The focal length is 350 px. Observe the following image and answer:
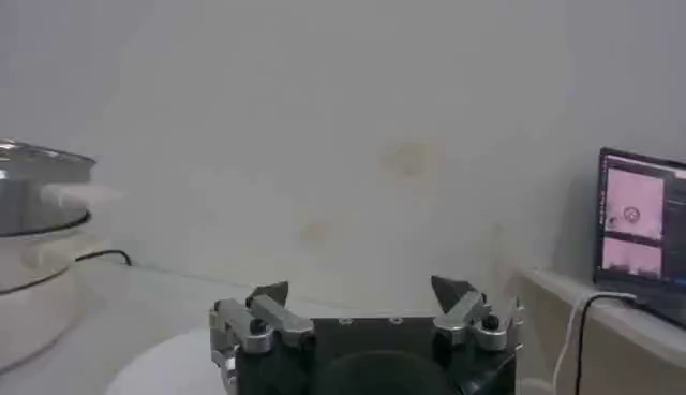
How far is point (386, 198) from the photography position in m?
0.688

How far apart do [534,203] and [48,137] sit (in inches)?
38.86

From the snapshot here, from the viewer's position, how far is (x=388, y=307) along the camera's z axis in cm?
71.1

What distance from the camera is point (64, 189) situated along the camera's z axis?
0.357 m

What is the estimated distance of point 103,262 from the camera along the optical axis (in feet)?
2.269

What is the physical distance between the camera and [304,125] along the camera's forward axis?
0.677 metres

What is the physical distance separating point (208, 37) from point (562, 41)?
2.208ft

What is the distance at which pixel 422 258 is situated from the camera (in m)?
0.699

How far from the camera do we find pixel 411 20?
654 millimetres

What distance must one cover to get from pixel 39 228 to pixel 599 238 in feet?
2.647

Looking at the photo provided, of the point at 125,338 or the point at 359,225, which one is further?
the point at 359,225

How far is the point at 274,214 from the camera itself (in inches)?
27.39

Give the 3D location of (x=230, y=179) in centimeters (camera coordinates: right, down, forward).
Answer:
(-22.7, -4.5, 69.1)

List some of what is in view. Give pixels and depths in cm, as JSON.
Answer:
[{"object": "steamer", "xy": [32, 193], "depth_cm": 34.2}, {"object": "laptop", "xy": [638, 237], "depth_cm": 61.3}]

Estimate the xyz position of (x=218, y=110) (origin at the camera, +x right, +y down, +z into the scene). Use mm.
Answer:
(-248, -180, 679)

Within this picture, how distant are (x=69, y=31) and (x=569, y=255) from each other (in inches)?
42.67

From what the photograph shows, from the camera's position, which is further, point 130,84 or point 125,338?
point 130,84

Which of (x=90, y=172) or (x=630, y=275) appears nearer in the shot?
(x=90, y=172)
